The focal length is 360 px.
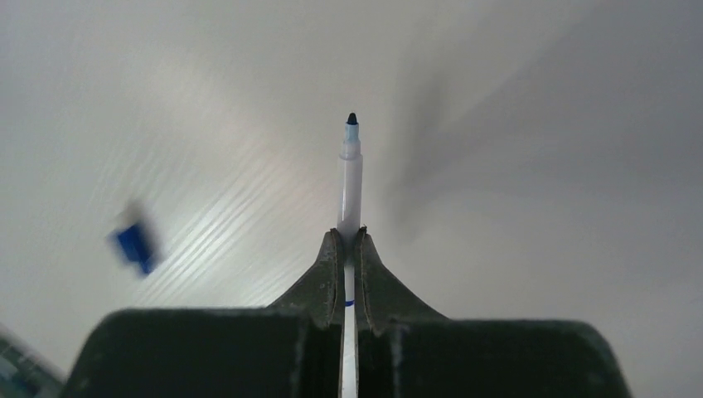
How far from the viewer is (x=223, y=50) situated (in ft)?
0.509

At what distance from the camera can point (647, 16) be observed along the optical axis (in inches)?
4.49

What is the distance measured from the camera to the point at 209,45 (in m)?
0.155

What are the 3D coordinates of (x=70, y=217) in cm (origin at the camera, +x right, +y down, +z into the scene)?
(-18.6, 1.2, 23.1)

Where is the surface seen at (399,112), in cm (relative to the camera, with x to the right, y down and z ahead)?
(1.8, -3.6, 14.8)

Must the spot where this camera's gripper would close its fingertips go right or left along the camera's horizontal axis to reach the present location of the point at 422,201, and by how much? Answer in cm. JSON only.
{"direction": "right", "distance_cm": 3.2}

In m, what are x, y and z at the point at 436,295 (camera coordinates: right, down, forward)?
(0.042, 0.050, 0.184)

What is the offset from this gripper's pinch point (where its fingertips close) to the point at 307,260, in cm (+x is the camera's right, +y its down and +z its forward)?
(-2.4, 1.7, 4.6)

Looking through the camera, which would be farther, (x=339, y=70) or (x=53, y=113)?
(x=53, y=113)

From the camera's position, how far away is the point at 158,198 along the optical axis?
203 mm

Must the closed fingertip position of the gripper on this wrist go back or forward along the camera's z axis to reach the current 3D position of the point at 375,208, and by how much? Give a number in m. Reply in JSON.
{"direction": "forward", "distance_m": 0.021}

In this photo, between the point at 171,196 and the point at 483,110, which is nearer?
the point at 483,110

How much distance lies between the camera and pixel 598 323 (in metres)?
0.167

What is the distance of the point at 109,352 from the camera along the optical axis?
0.032m

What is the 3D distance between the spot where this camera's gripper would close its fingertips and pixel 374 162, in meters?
0.037

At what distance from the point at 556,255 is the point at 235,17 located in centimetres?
17.2

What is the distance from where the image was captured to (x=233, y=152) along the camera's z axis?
177 mm

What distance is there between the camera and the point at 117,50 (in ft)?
0.551

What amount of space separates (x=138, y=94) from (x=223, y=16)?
0.064 m

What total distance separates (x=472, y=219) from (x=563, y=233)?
0.038 meters

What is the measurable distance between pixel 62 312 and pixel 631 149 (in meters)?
0.388

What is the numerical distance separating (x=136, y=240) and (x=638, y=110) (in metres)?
0.256

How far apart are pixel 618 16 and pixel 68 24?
230 mm

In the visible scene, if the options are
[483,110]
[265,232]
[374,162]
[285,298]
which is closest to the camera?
[285,298]

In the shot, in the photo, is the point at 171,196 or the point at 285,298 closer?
the point at 285,298

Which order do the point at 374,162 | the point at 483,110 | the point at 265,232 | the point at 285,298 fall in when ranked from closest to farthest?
the point at 285,298 → the point at 483,110 → the point at 374,162 → the point at 265,232

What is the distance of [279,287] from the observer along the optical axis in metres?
0.210
